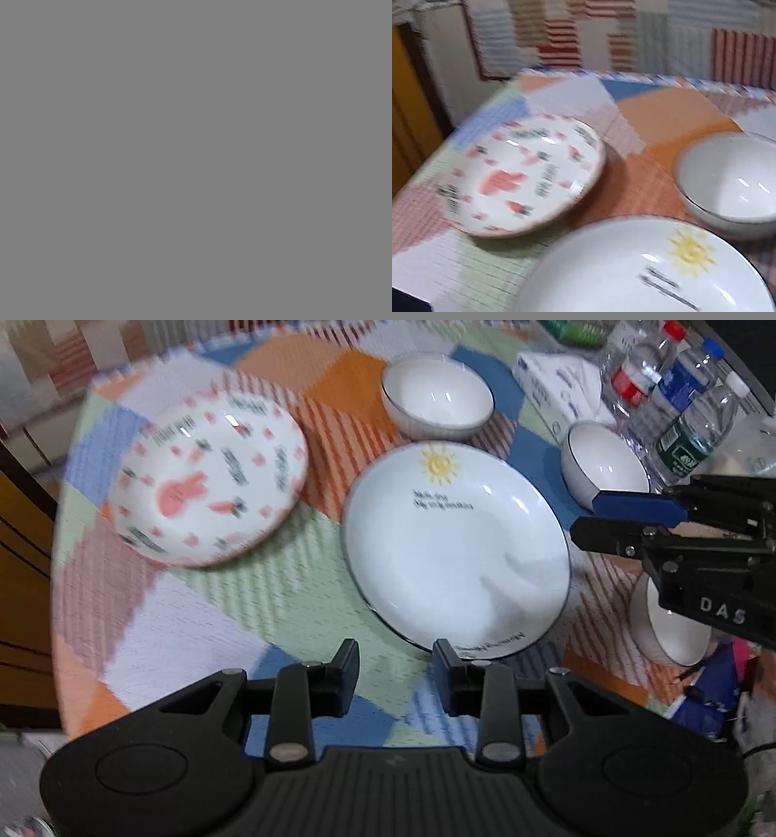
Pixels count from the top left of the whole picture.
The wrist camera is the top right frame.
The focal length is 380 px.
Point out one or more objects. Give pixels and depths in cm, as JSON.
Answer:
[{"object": "pink rabbit-pattern plate", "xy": [528, 182], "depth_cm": 45.6}]

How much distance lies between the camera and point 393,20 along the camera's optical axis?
1.876m

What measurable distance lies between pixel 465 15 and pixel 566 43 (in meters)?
0.533

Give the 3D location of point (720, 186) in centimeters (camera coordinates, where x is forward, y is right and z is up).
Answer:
(37.7, 13.9, -2.9)

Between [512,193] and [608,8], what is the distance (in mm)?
1078

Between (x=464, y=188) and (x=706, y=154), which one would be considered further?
(x=464, y=188)

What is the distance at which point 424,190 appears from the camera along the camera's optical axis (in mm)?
511

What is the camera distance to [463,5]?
1.615 meters

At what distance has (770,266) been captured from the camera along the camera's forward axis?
1.013ft

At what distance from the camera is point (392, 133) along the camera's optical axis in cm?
69.1

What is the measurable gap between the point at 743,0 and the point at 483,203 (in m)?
1.044

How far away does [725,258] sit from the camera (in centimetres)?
28.0

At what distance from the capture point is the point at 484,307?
341mm

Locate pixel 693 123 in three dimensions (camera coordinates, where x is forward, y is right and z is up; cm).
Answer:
(49.8, 14.3, 4.6)

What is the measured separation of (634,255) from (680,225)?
0.047 metres

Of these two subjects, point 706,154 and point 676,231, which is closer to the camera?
point 676,231

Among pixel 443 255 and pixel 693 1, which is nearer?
pixel 443 255

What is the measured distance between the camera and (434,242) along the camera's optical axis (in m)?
0.426
